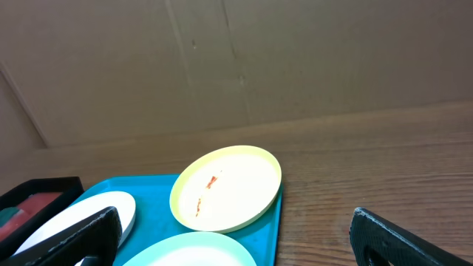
Query: For alignment with the plate at (225, 188), would you move the gripper left or right? Tell me briefly.
Result: That's left.
Query: Give the along-axis distance from the fingertip plane to the plate at (225, 188). Tell me briefly.
Result: Roughly 25.5 centimeters.
